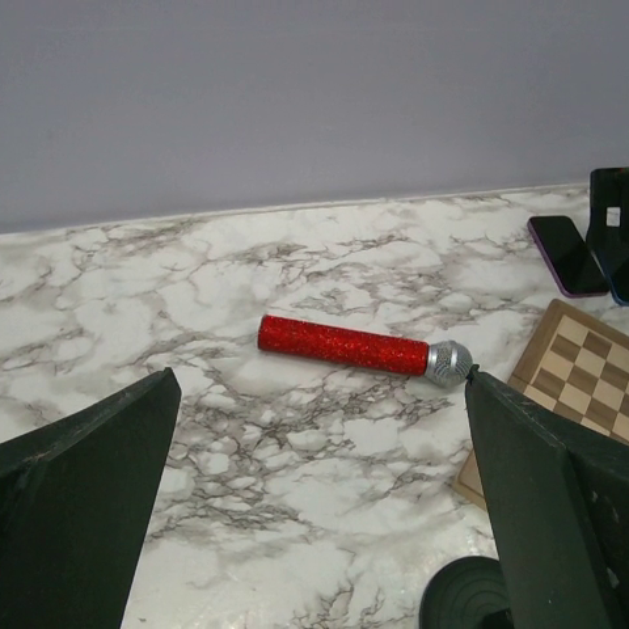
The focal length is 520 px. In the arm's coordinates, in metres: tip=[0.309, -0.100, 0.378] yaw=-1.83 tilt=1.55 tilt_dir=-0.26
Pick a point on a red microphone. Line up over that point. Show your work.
Red microphone: pixel (446, 361)
Where the gripper would land: (286, 608)
Error right in the picture ≈ 0.151 m
Error up in the picture ≈ 0.225 m
Picture right, in the arm's axes = (cos(yaw), sin(yaw)) = (cos(-1.83), sin(-1.83)) = (-0.256, -0.967)
Picture up, in the arm's axes = (-sin(yaw), cos(yaw)) = (0.967, -0.256)
Move = error right × picture right + error up × picture up = 0.151 × (-0.256, -0.967) + 0.225 × (0.967, -0.256) = (0.179, -0.204) m
Goal = tip + move = (0.309, -0.100) + (0.179, -0.204) = (0.488, -0.304) m
Length of the move = √(0.179² + (-0.204)²) = 0.271 m
Lined up to begin with (within 0.02 m)? 0.271 ≥ 0.02, so no
